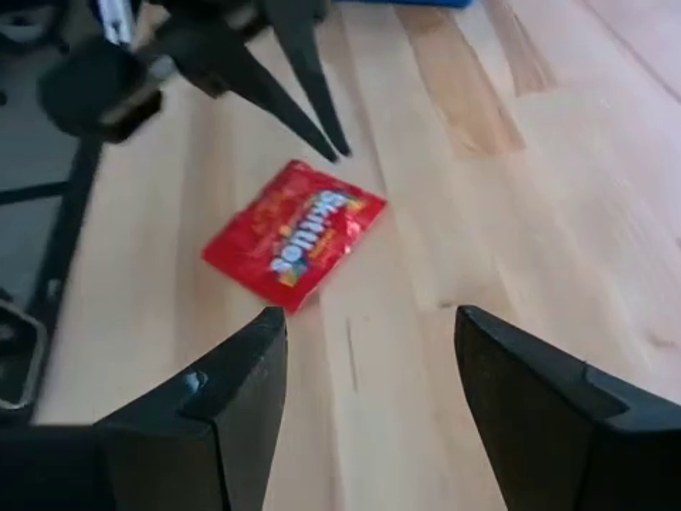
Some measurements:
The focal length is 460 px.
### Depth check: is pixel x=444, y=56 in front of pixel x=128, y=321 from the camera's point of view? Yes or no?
no

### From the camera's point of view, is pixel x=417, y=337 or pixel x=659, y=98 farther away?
pixel x=659, y=98

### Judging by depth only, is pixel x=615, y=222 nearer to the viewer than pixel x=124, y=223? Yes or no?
yes

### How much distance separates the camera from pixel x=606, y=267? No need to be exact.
221mm

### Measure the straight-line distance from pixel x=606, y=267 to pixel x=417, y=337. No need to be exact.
98mm

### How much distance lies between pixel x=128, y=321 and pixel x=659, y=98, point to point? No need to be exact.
335mm

